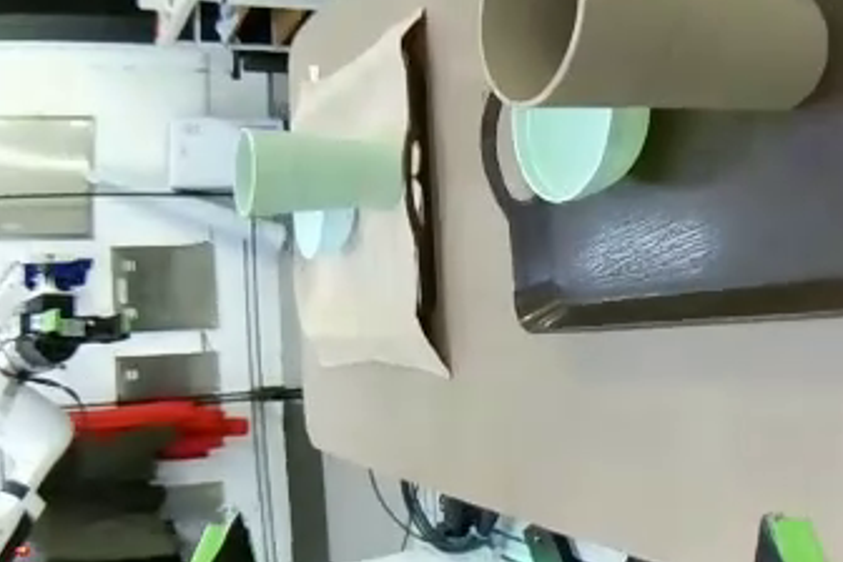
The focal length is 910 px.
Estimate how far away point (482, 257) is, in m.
0.77
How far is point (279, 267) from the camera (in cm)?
442.4
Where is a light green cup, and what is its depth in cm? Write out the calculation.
Position in the image: (289, 171)
Edges: (319, 136), (319, 209)
Size in pixels = 209 - 136 = 73 px
Physical size: about 7.1 cm
Depth = focal length * physical size / size in pixels = 910 * 7.1 / 73 = 88.5 cm
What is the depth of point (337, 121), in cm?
103.7
